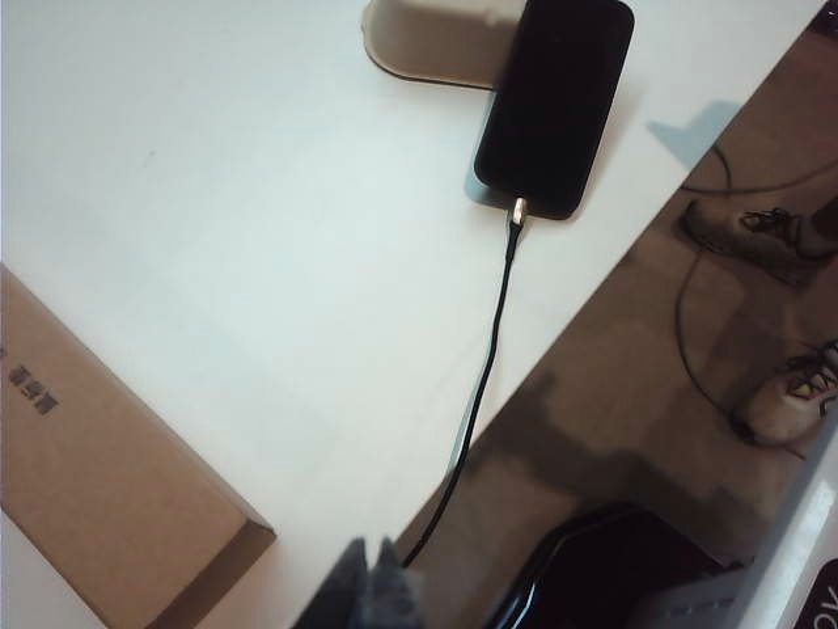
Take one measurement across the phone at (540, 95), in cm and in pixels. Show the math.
True size ≈ 8.3 cm
Edges: (499, 82), (606, 116)
Apparent size = sqrt((606 - 499)^2 + (116 - 82)^2) = 112 px
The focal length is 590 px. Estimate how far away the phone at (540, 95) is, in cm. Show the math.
Depth = focal length * true size / apparent size = 590 * 8.3 / 112 = 43.7 cm
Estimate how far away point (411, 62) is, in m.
0.459
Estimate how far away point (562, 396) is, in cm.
108.9
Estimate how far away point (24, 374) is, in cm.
28.1
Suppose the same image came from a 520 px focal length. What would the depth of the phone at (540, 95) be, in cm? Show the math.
Depth = focal length * true size / apparent size = 520 * 8.3 / 112 = 38.5 cm
